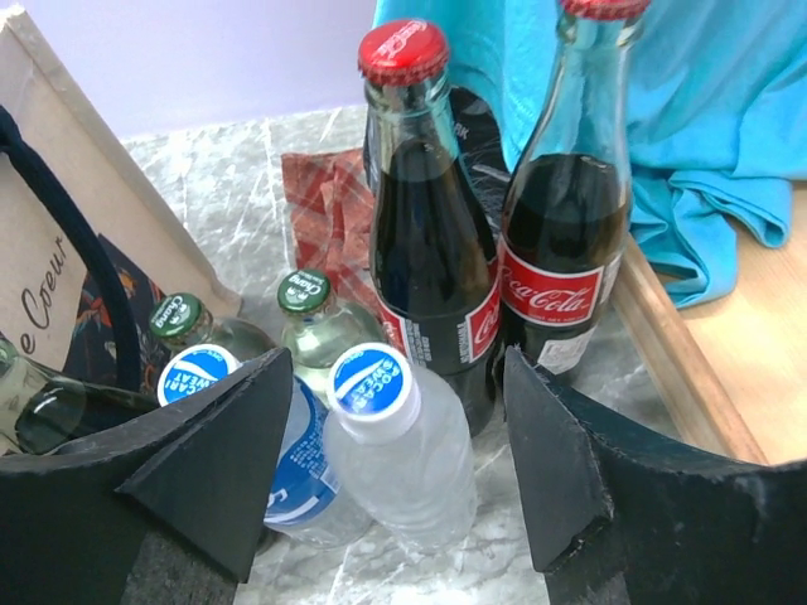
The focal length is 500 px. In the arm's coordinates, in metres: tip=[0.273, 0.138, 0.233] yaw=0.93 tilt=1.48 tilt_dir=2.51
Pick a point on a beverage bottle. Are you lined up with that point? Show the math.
Beverage bottle: at (399, 453)
Where the gripper would land, going straight down: (405, 387)
Error right in the picture: about -0.008 m
Error up in the picture: about -0.011 m
Picture right, in the arm's axes = (cos(yaw), sin(yaw)) = (cos(0.93), sin(0.93)) = (0.598, 0.802)
Picture up, in the arm's axes = (-sin(yaw), cos(yaw)) = (-0.802, 0.598)
Move = error right * picture right + error up * picture up = -0.008 * (0.598, 0.802) + (-0.011) * (-0.802, 0.598) = (0.004, -0.013) m
New position = tip + move = (0.273, 0.138) + (0.004, -0.013) = (0.277, 0.125) m
Distance to move = sqrt(0.004^2 + (-0.013)^2) = 0.014 m
Lined up (within 0.02 m)? 0.014 < 0.02, so yes
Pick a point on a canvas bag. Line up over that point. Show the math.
Canvas bag: at (66, 251)
Where the gripper would land, going straight down: (405, 387)
Error right in the picture: about -0.185 m
Error up in the picture: about 0.096 m
Picture right, in the arm's axes = (cos(yaw), sin(yaw)) = (cos(0.93), sin(0.93)) = (0.598, 0.802)
Picture up, in the arm's axes = (-sin(yaw), cos(yaw)) = (-0.802, 0.598)
Move = error right * picture right + error up * picture up = -0.185 * (0.598, 0.802) + 0.096 * (-0.802, 0.598) = (-0.188, -0.091) m
New position = tip + move = (0.273, 0.138) + (-0.188, -0.091) = (0.085, 0.047) m
Distance to move = sqrt((-0.188)^2 + (-0.091)^2) = 0.209 m
Lined up to begin with (within 0.02 m)? 0.209 >= 0.02, so no
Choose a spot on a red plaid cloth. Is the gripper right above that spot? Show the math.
Red plaid cloth: at (329, 195)
Where the gripper would land, going straight down: (405, 387)
Error right in the picture: about -0.109 m
Error up in the picture: about 0.290 m
Picture right, in the arm's axes = (cos(yaw), sin(yaw)) = (cos(0.93), sin(0.93)) = (0.598, 0.802)
Picture up, in the arm's axes = (-sin(yaw), cos(yaw)) = (-0.802, 0.598)
Move = error right * picture right + error up * picture up = -0.109 * (0.598, 0.802) + 0.290 * (-0.802, 0.598) = (-0.298, 0.086) m
New position = tip + move = (0.273, 0.138) + (-0.298, 0.086) = (-0.025, 0.224) m
Distance to move = sqrt((-0.298)^2 + 0.086^2) = 0.310 m
Lined up (within 0.02 m)? 0.310 >= 0.02, so no
